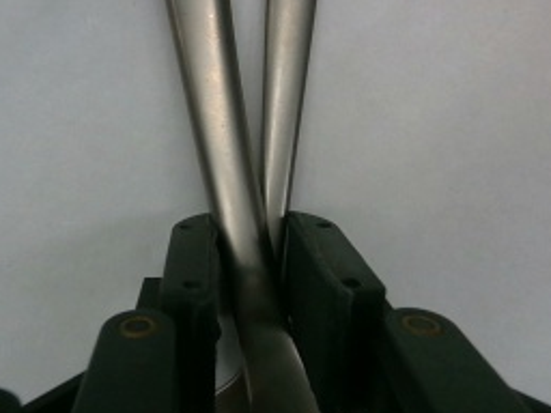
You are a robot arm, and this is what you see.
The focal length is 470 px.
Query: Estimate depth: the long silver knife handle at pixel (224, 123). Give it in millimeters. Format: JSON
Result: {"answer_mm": 90}
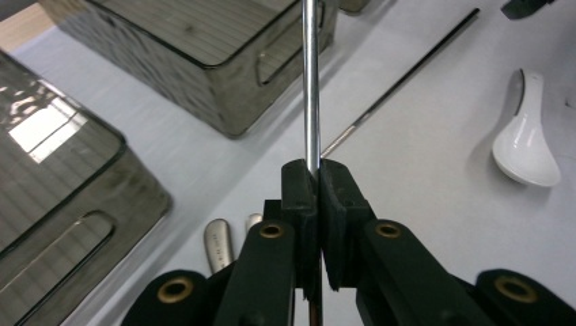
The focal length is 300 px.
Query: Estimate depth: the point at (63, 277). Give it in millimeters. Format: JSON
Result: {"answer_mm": 154}
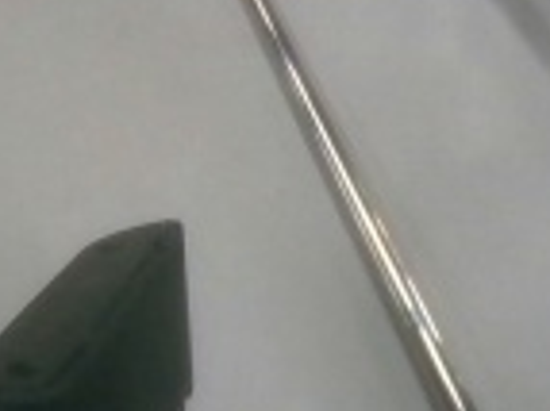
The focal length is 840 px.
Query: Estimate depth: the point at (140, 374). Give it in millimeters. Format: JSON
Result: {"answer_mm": 84}
